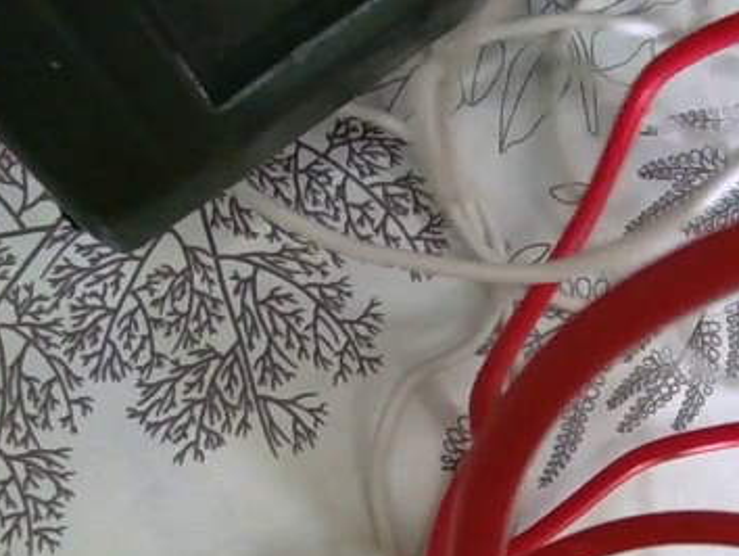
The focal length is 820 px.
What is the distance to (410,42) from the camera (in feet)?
0.260

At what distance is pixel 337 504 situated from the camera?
99 mm

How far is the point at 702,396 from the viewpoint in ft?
0.334

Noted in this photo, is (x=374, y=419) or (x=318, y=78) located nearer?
(x=318, y=78)

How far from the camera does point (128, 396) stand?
100 millimetres

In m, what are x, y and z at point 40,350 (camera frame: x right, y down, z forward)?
(-0.040, 0.009, 0.101)

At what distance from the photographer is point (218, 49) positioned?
2.84 inches

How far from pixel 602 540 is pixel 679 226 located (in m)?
0.042

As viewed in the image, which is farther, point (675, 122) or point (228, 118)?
point (675, 122)

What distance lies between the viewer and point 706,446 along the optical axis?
0.100m

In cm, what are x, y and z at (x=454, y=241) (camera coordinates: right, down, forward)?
(1.1, -0.5, 10.4)

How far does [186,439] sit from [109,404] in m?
0.010

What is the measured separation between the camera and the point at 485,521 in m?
0.048

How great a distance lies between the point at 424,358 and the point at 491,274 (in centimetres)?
1.4

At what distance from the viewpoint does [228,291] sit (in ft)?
0.337

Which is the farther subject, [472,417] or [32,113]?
[472,417]

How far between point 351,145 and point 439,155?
0.037 feet

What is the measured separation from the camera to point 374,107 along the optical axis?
4.20 inches

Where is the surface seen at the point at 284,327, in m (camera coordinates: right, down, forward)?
(-0.010, 0.006, 0.102)

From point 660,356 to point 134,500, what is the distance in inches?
2.68

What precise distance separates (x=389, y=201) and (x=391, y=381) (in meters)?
0.023
